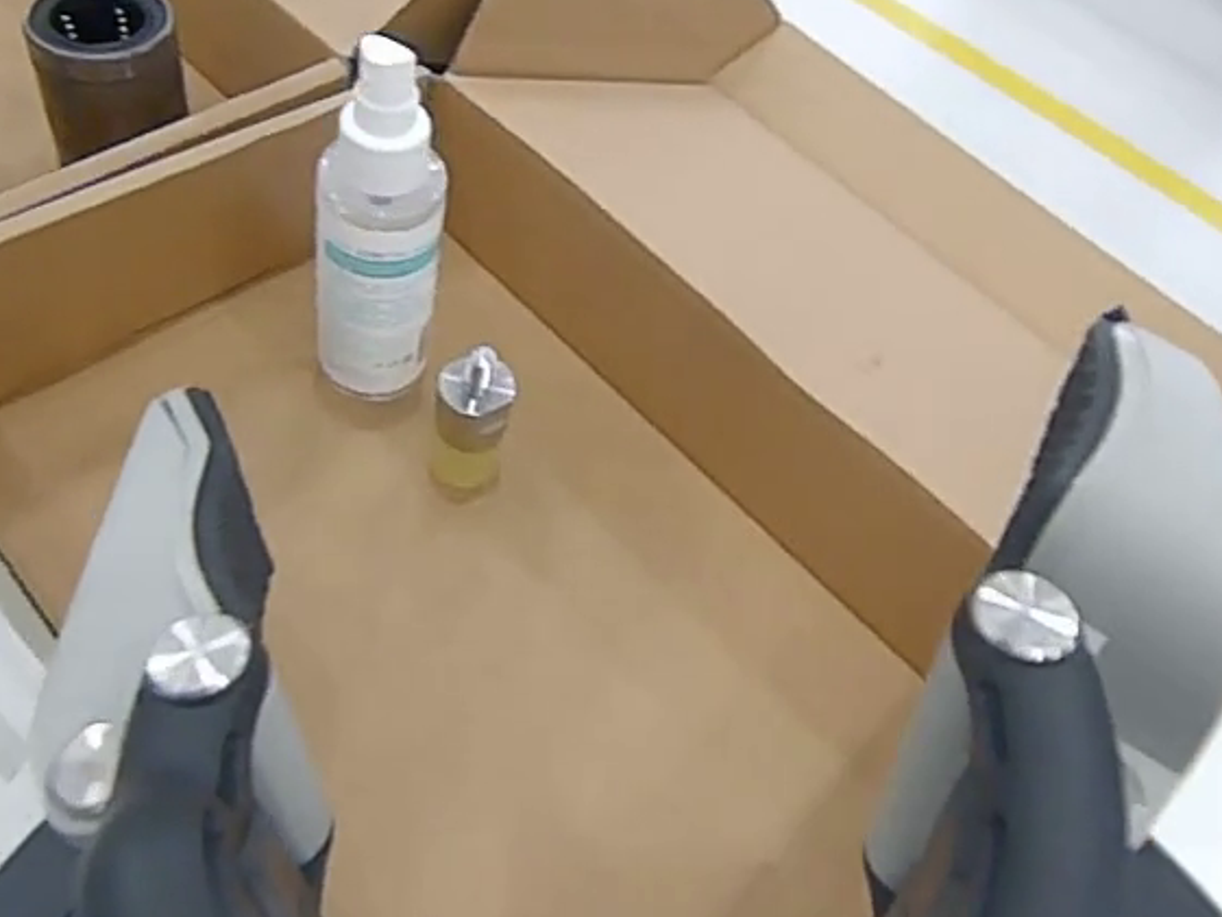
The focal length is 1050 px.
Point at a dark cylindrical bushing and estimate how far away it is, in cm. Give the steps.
Position in the image: (103, 42)
Opposite edges: (39, 81), (175, 43)
Size in the image = sqrt((175 - 39)**2 + (81 - 43)**2) = 141 px
Real size ~ 4.8 cm
Depth = focal length * real size / size in the image = 1050 * 4.8 / 141 = 35.7 cm
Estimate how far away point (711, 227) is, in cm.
40.5
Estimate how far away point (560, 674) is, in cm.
33.5
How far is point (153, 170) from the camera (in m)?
0.340
